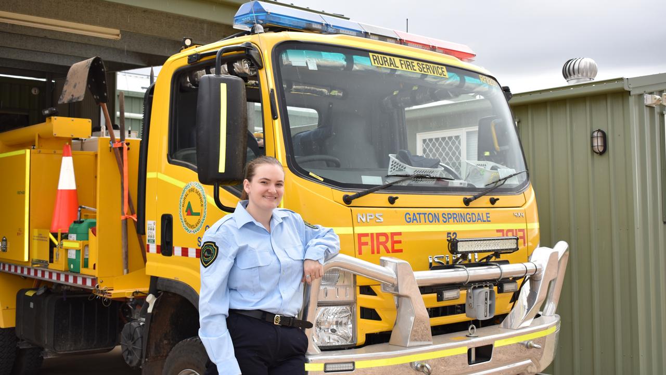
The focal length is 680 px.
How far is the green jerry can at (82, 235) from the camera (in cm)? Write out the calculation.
Endpoints: (84, 219), (73, 272)
Real size ≈ 40.1 cm
Apparent size = √((84 − 73)² + (272 − 219)²) = 54 px
Distance from the camera = focal length × real size ÷ apparent size = 680 × 40.1 ÷ 54 = 505.0 cm
